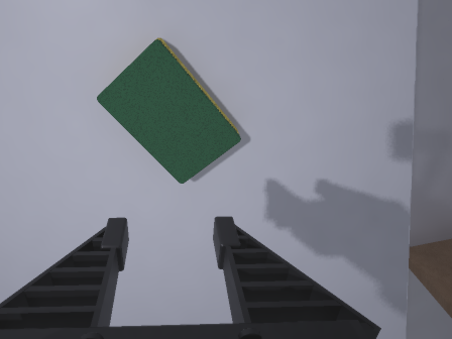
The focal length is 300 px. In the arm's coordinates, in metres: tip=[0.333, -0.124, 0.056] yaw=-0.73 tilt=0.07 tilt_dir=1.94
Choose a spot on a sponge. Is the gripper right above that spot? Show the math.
Sponge: pixel (170, 112)
Going straight down, the gripper lands at: (181, 111)
Error right in the image ≈ -0.009 m
Error up in the image ≈ -0.002 m
Image right, in the arm's axes = (cos(yaw), sin(yaw)) = (cos(-0.73), sin(-0.73)) = (0.745, -0.667)
Image up, in the arm's axes = (-sin(yaw), cos(yaw)) = (0.667, 0.745)
Move = error right * image right + error up * image up = -0.009 * (0.745, -0.667) + (-0.002) * (0.667, 0.745) = (-0.008, 0.005) m
New position = tip + move = (0.333, -0.124) + (-0.008, 0.005) = (0.325, -0.119) m
Length of the move = sqrt((-0.008)^2 + 0.005^2) = 0.009 m
Lined up (within 0.02 m)? 0.009 < 0.02, so yes
